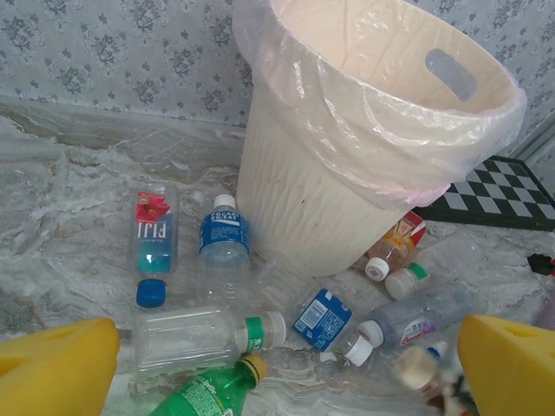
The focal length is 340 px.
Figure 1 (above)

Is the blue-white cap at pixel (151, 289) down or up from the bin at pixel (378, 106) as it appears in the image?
Down.
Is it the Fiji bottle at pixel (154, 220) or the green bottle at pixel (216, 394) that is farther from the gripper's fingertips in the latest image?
The Fiji bottle.
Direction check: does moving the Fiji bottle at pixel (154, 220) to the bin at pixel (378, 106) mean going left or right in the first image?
Right.
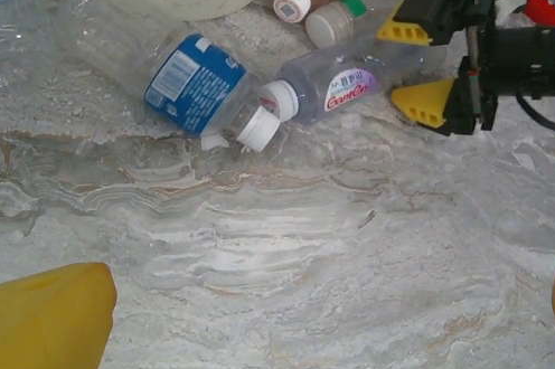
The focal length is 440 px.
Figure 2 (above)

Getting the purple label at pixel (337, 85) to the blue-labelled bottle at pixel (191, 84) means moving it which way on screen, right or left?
Left.
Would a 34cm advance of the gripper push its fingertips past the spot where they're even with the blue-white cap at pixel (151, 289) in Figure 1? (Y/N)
Y.
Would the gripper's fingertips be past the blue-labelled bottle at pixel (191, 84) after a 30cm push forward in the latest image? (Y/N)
Y.
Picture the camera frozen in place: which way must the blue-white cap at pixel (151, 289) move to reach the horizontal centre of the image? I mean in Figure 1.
Right.
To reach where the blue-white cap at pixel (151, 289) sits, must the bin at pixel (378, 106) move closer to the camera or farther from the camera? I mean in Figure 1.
Farther.
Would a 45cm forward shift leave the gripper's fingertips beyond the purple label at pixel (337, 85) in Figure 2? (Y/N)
Y.
